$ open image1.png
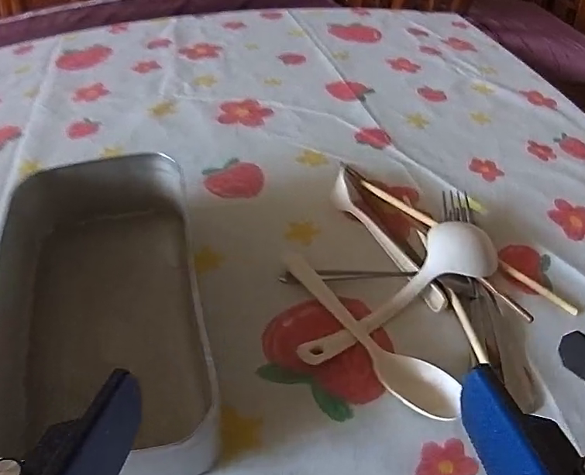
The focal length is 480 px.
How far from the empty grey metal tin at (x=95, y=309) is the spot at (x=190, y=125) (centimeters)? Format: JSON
{"value_cm": 22.3}
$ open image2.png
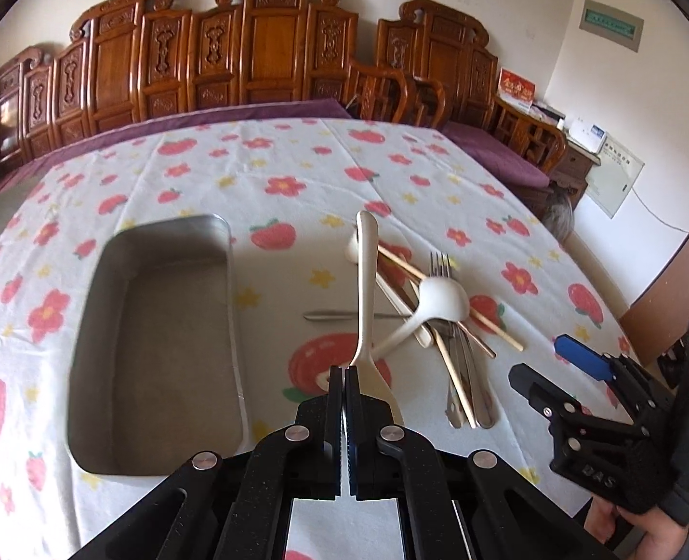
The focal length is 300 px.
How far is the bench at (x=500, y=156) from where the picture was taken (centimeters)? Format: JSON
{"value_cm": 97.8}
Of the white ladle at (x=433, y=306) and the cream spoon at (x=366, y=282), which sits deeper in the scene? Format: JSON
{"value": "white ladle"}
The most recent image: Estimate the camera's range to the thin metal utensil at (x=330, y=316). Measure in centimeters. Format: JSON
{"value_cm": 25.3}
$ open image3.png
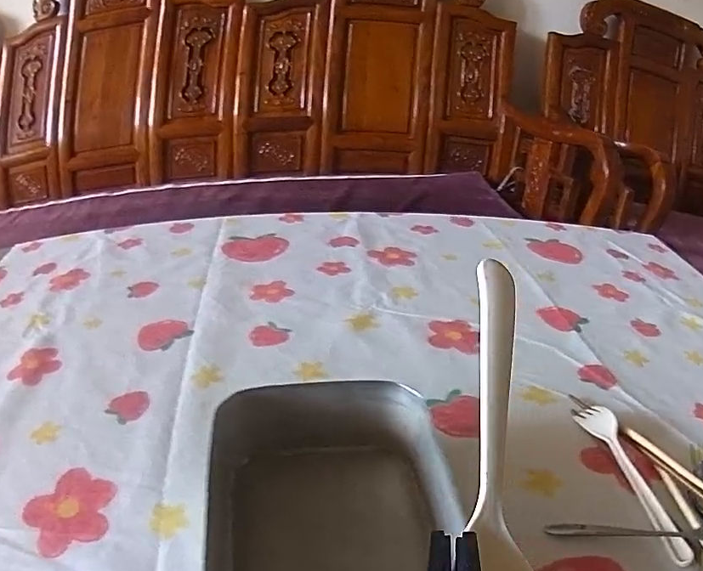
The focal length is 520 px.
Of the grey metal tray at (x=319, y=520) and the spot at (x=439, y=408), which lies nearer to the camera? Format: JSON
{"value": "grey metal tray at (x=319, y=520)"}
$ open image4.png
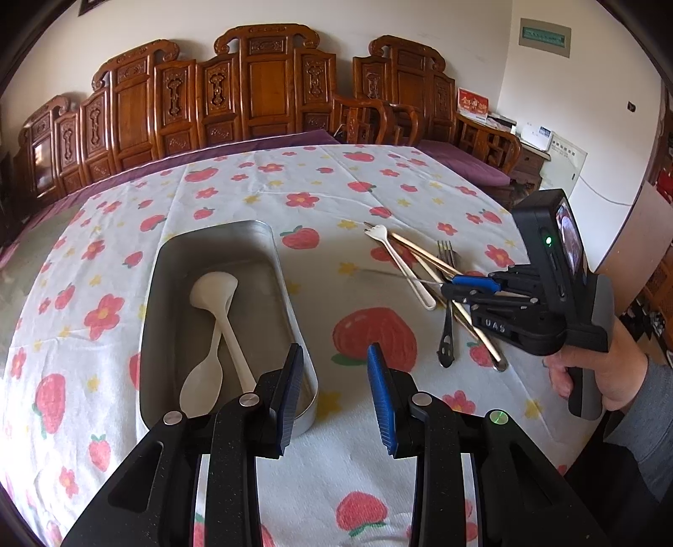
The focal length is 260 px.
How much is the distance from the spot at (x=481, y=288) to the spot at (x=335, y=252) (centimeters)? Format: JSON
{"value_cm": 17.6}
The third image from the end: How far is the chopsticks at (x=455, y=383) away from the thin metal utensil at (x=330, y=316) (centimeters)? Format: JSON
{"value_cm": 11.9}
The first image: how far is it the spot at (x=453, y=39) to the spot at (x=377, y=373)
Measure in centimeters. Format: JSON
{"value_cm": 59.6}
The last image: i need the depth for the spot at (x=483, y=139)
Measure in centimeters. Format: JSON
{"value_cm": 112.0}
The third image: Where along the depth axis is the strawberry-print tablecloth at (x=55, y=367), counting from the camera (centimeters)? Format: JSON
{"value_cm": 40.8}
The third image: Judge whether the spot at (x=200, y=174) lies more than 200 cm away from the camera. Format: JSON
{"value": false}
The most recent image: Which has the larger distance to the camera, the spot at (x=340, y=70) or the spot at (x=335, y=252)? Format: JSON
{"value": "spot at (x=340, y=70)"}
